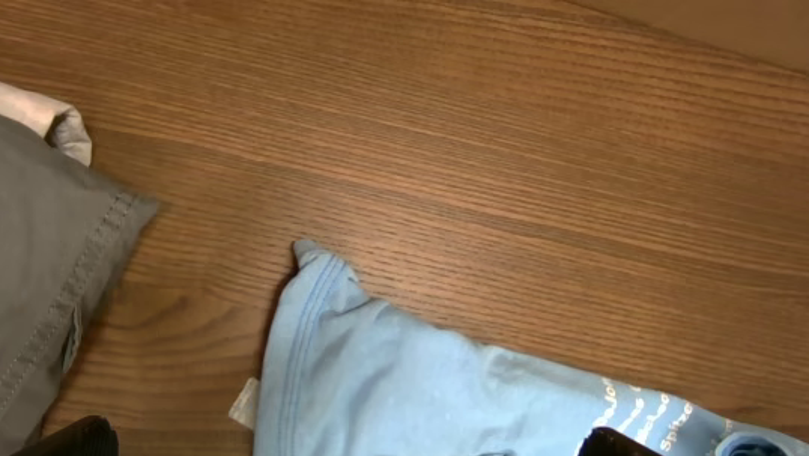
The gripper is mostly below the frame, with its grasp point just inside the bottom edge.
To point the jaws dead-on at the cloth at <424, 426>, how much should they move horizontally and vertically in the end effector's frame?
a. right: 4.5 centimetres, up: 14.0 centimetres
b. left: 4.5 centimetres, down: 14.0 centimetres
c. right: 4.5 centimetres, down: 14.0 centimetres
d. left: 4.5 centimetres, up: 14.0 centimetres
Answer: c.
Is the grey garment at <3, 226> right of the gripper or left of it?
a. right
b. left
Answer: b.
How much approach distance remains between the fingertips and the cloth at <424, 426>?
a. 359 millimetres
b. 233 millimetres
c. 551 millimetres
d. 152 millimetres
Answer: d.
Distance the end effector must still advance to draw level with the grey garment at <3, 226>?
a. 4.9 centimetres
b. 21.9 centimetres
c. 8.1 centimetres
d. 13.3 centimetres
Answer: d.
